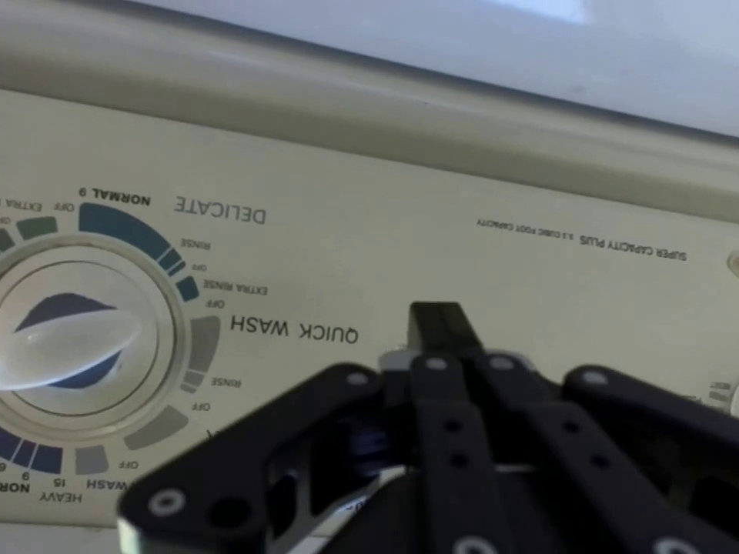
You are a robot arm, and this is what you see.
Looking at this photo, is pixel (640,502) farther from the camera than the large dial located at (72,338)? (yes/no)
no
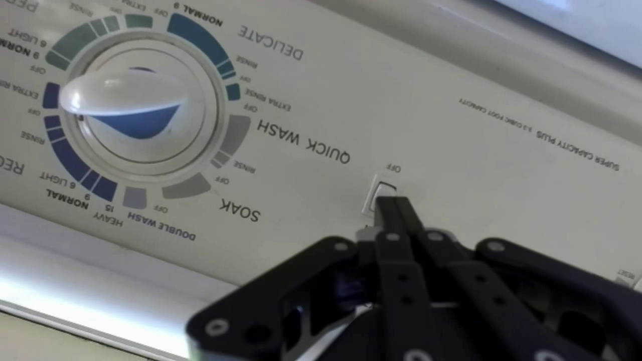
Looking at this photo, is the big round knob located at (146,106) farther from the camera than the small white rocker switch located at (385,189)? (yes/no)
no
